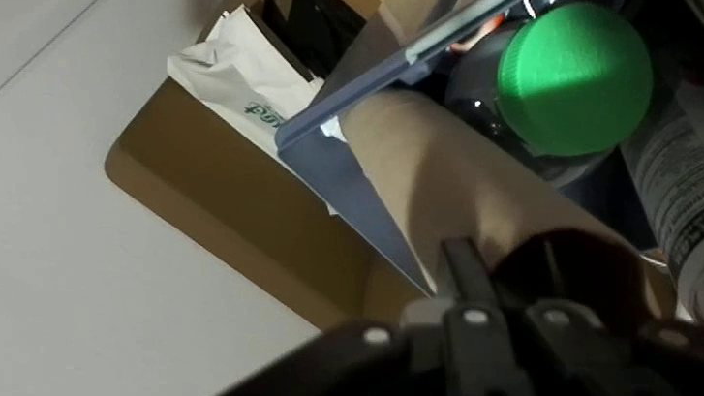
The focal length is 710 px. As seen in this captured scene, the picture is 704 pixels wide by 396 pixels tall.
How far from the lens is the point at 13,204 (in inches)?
45.74

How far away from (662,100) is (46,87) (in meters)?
1.21

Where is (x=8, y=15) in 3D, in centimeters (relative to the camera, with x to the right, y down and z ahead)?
(-67.2, -35.6, 138.7)

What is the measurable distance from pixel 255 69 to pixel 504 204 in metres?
0.97

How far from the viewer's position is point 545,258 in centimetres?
16.1

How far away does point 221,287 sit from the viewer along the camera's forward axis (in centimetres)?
130.0

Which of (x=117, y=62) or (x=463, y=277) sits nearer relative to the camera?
(x=463, y=277)

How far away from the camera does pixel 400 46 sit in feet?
1.01

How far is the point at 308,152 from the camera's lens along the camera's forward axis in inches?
14.70

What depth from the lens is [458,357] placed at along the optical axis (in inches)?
4.32

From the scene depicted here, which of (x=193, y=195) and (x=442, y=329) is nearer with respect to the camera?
(x=442, y=329)

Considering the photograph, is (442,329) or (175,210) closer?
(442,329)

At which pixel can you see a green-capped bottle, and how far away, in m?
(574, 77), 0.274 m

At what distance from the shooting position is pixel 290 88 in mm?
1124

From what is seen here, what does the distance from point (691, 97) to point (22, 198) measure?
1.12m

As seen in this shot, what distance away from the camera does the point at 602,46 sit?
0.896 feet

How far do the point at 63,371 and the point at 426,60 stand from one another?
0.99 m

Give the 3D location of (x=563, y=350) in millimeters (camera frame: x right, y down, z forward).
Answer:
(34, 25, 116)
